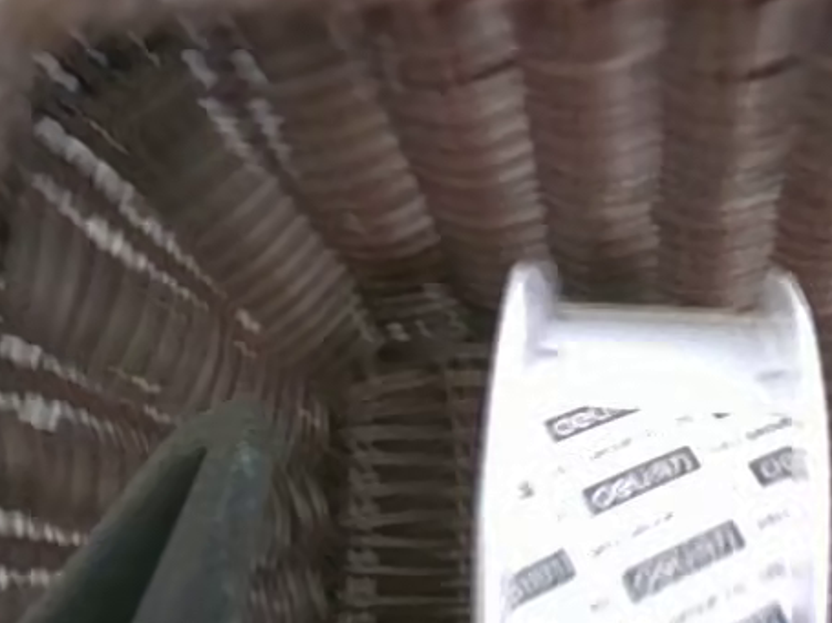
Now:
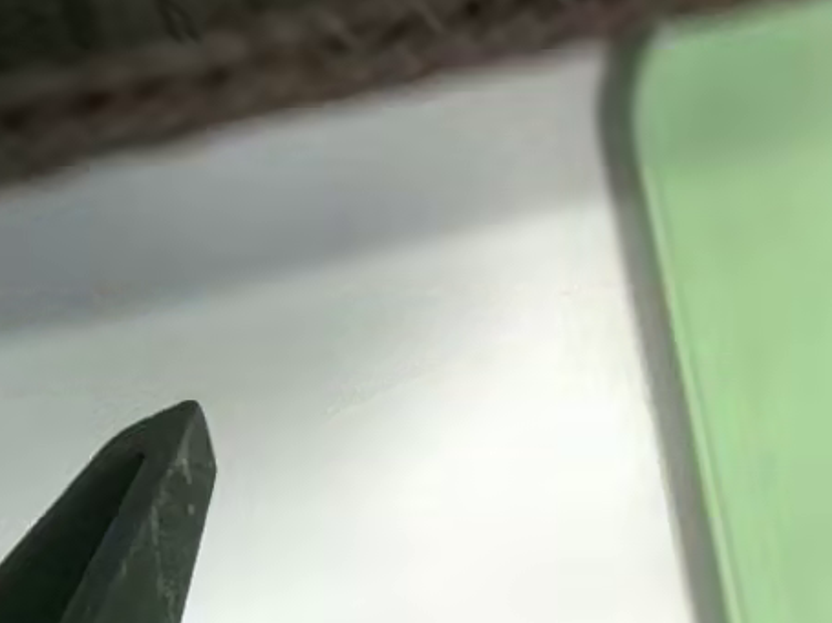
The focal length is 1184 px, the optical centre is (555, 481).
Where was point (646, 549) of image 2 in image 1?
out of view
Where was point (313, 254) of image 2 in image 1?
out of view
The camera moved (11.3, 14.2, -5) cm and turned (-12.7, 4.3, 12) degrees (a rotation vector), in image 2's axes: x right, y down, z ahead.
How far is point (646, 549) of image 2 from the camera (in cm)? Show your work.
Same point in image 1: out of view, so can't triangulate
Depth ~ 29.8 cm
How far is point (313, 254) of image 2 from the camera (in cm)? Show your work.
Same point in image 1: out of view, so can't triangulate
Depth ~ 29.7 cm
